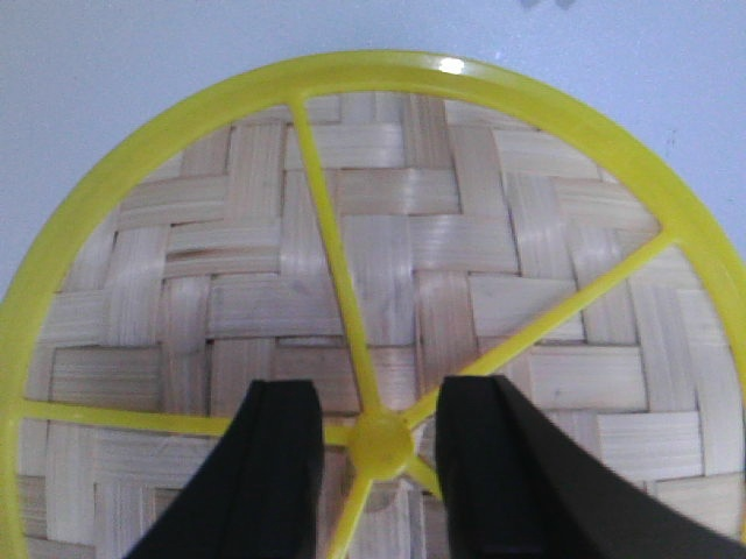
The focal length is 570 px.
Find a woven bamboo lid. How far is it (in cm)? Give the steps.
Pixel: (485, 233)
Edges: (43, 324), (720, 324)
Apparent span = 720 − 43 = 677 px
Actual span ≈ 18.2 cm
Depth = focal length × actual span / apparent span = 570 × 18.2 / 677 = 15.3 cm
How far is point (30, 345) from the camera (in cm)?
15.2
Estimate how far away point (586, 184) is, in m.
0.17
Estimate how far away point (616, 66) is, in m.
0.32
